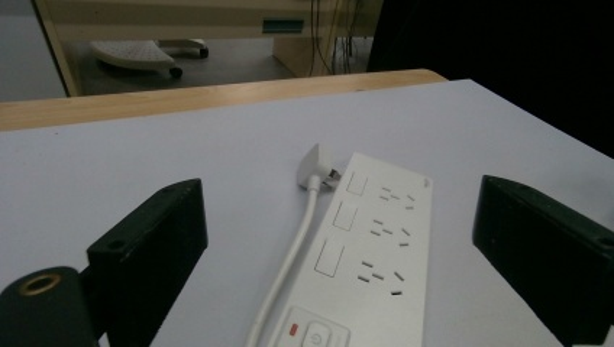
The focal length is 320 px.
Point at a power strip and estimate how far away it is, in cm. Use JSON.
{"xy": [355, 304], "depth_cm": 19.7}
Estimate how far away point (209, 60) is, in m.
2.00
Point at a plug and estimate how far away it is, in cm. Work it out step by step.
Location: (316, 162)
Opposite edges: (303, 186), (330, 158)
Size in pixels = sqrt((330 - 303)^2 + (186 - 158)^2) = 39 px
Physical size: about 3.7 cm
Depth = focal length * physical size / size in pixels = 320 * 3.7 / 39 = 30.4 cm
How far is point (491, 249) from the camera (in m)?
0.09
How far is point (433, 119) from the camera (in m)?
0.47
